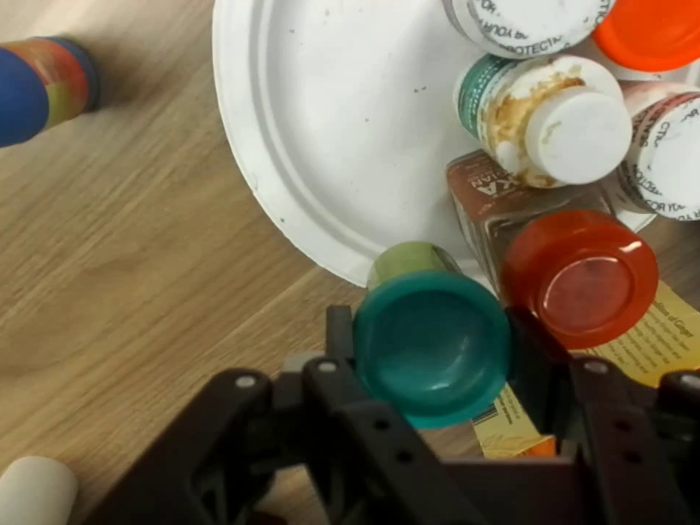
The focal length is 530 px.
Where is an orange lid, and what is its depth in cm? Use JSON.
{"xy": [580, 275], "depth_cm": 15.7}
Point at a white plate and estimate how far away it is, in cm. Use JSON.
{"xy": [337, 70], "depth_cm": 23.4}
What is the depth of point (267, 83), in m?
0.225
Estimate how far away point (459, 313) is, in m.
0.164
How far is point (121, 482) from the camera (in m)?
0.089
